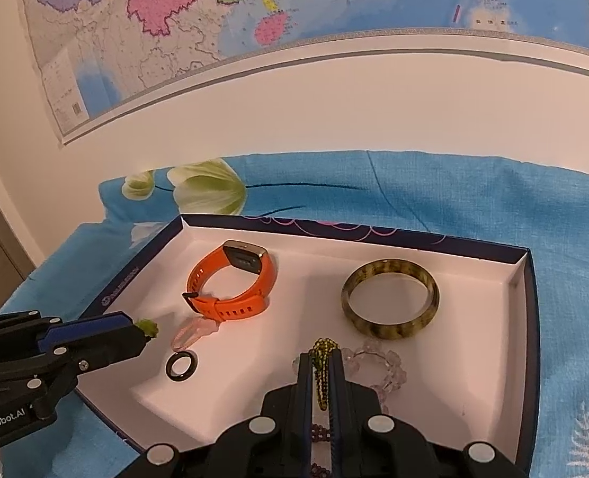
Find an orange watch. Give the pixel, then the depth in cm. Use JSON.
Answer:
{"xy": [230, 285], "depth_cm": 24.6}

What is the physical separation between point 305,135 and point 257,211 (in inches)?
3.94

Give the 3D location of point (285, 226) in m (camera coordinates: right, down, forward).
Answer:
(-0.007, -0.009, 0.252)

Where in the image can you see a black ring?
[181, 366]

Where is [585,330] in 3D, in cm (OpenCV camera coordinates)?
(17.5, 4.8, 13.1)

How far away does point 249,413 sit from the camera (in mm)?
156

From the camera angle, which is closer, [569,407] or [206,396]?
[569,407]

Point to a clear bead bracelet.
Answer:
(381, 366)

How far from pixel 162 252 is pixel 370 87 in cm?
23.8

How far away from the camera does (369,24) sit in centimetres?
22.1

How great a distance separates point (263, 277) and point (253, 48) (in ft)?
0.73

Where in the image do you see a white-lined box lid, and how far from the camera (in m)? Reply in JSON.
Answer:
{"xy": [490, 281], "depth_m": 0.184}

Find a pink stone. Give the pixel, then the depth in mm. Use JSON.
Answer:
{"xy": [193, 332], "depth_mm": 207}

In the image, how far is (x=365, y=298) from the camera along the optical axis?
7.96 inches

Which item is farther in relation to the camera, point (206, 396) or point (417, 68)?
point (417, 68)

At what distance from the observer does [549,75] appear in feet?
0.57

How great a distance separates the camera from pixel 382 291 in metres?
0.20

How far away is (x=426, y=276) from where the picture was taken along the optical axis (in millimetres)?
194

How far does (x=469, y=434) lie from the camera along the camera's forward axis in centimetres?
11.6

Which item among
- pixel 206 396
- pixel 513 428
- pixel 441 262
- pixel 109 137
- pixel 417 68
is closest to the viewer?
pixel 513 428

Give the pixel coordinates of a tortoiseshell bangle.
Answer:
(389, 307)

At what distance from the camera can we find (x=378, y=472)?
0.178 feet

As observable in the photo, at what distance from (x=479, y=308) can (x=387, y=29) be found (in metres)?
0.22
